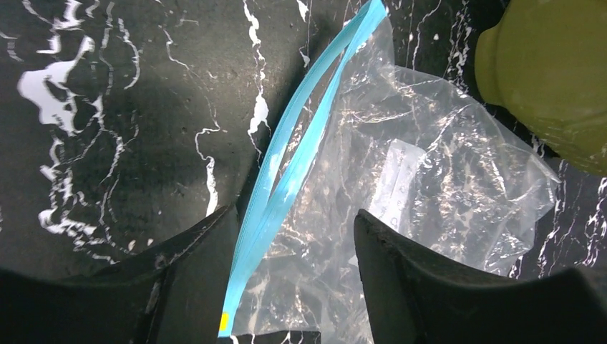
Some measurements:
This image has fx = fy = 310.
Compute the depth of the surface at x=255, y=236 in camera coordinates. The surface at x=255, y=236 sits about 19.3 cm away.
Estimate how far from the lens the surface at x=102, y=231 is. Depth: 20.5 cm.
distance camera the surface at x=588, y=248 Approximately 43.2 cm.
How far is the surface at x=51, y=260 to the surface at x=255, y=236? I get 13.5 cm.
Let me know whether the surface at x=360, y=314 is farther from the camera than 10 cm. yes
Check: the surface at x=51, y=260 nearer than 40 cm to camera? yes
